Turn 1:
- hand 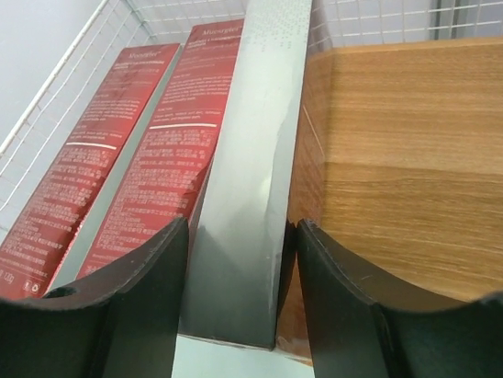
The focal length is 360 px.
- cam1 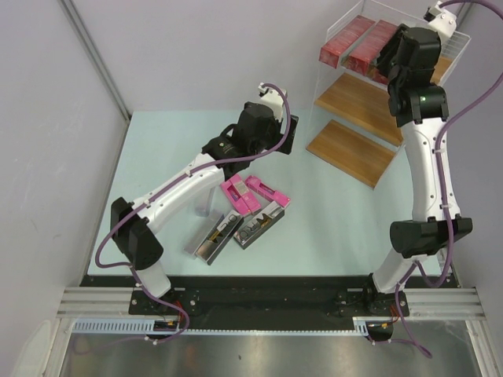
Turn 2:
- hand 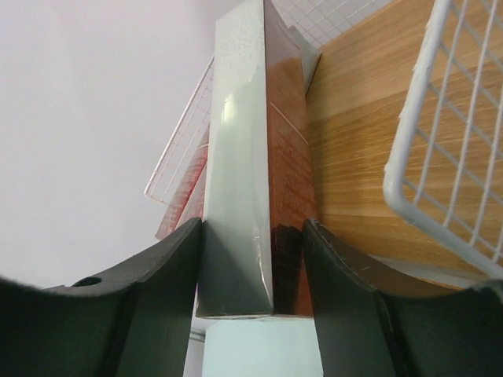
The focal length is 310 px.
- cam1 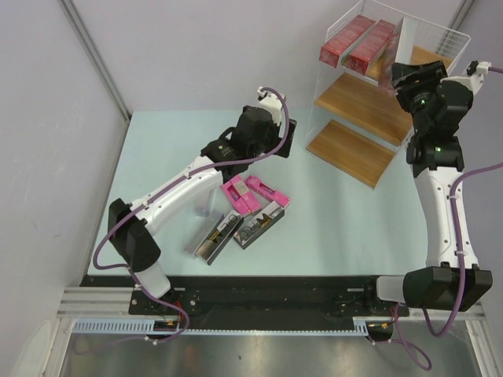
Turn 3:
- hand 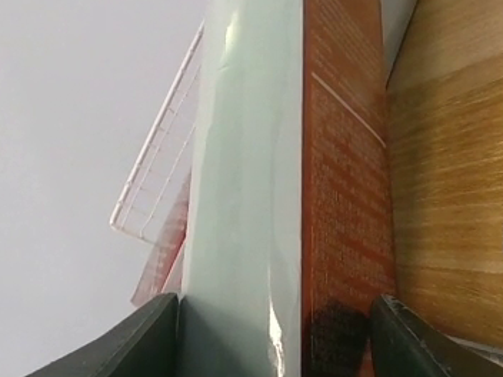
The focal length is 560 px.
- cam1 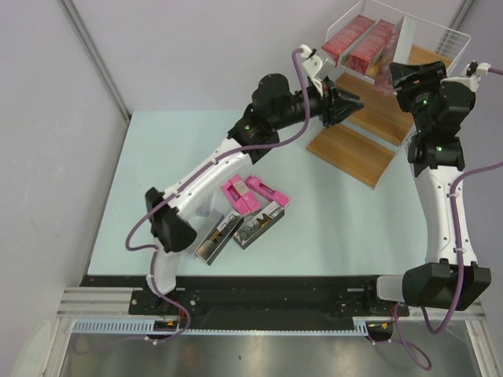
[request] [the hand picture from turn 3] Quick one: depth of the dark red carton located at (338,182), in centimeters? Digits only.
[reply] 15
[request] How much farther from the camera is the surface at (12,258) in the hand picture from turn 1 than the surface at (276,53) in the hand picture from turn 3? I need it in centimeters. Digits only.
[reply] 5
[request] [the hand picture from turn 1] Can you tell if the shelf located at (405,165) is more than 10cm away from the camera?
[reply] yes
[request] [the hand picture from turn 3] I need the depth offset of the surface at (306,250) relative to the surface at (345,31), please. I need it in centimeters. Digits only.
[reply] -5
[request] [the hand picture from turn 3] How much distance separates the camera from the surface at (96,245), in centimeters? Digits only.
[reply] 65
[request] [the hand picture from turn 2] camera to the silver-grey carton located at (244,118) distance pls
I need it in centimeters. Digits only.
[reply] 16
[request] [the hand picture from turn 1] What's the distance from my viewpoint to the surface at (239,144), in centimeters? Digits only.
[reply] 15
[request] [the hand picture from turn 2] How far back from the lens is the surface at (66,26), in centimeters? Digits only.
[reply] 41
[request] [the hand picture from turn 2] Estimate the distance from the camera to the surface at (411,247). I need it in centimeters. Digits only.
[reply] 13
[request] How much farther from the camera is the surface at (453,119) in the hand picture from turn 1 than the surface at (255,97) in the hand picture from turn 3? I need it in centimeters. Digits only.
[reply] 4
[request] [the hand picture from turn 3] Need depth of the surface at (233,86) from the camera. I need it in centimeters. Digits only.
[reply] 16
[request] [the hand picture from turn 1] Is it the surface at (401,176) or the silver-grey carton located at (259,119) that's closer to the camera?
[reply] silver-grey carton located at (259,119)
